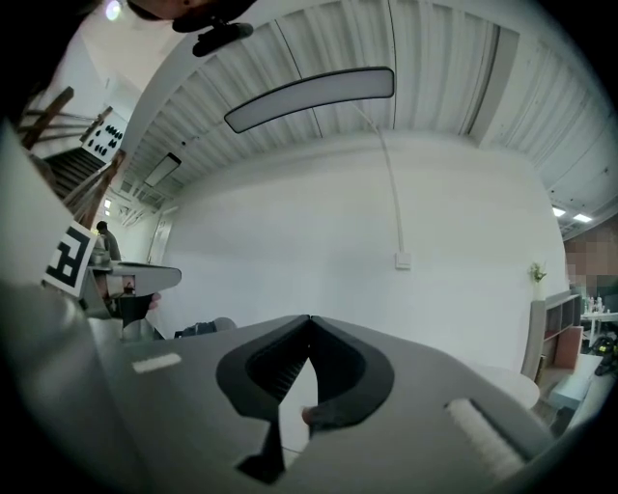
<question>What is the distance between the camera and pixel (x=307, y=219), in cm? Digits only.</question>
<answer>104.1</answer>
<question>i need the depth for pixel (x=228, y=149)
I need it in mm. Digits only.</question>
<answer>1475</answer>
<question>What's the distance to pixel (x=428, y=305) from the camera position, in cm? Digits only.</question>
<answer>64.5</answer>
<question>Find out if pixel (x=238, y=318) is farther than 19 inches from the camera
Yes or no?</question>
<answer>yes</answer>
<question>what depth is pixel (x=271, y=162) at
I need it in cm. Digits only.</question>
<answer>139.9</answer>
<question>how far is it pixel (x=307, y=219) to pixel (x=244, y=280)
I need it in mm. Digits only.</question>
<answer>673</answer>
